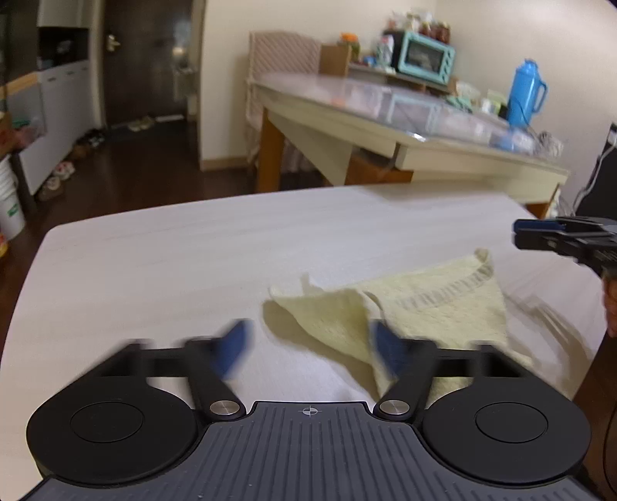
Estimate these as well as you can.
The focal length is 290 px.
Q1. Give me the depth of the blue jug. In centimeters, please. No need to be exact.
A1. Measured from the camera, the blue jug is 78 cm away.

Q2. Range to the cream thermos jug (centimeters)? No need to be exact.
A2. I don't see the cream thermos jug anywhere in the frame.

